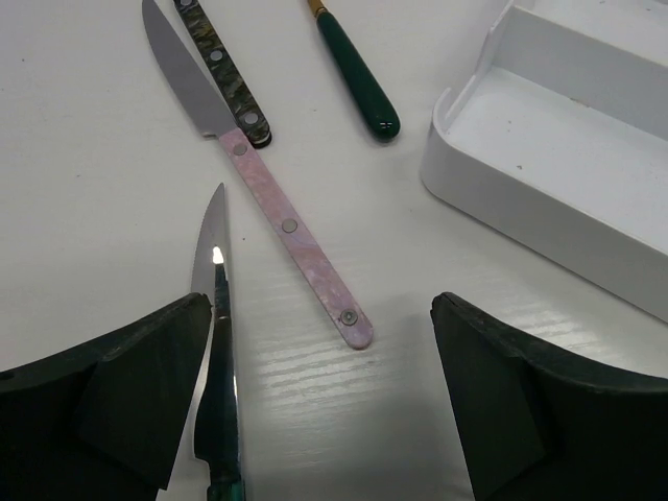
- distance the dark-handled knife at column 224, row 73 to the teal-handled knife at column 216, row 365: 0.142 m
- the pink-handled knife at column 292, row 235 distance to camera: 0.173 m
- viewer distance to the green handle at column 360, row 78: 0.195 m
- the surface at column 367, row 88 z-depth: 0.193 m
